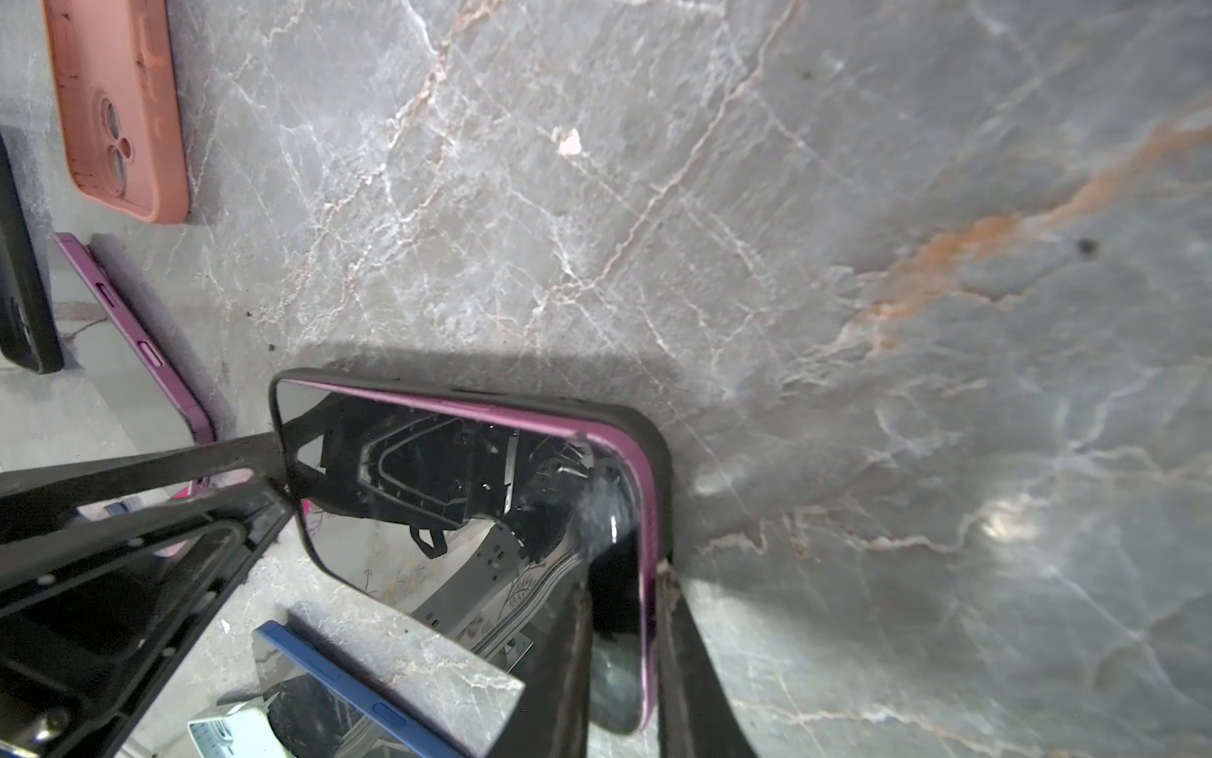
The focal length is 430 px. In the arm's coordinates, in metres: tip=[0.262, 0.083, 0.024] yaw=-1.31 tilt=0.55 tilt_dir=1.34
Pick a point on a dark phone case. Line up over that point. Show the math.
Dark phone case: at (660, 460)
Going straight down, the gripper lands at: (626, 593)
Gap right in the image ~ 0.005 m
Gap up in the image ~ 0.029 m
Image right, in the arm's axes = (cos(yaw), sin(yaw)) = (cos(-1.31), sin(-1.31)) = (0.258, -0.966)
Image up, in the arm's axes = (-sin(yaw), cos(yaw)) = (0.966, 0.258)
Move = gap right * image right + gap up * image up = 0.005 * (0.258, -0.966) + 0.029 * (0.966, 0.258) = (0.029, 0.003) m
Goal = tip + move = (0.262, 0.083) + (0.029, 0.003) = (0.291, 0.086) m
Distance to move = sqrt(0.029**2 + 0.003**2) = 0.029 m
Lined up already (within 0.02 m)? 0.029 >= 0.02, so no
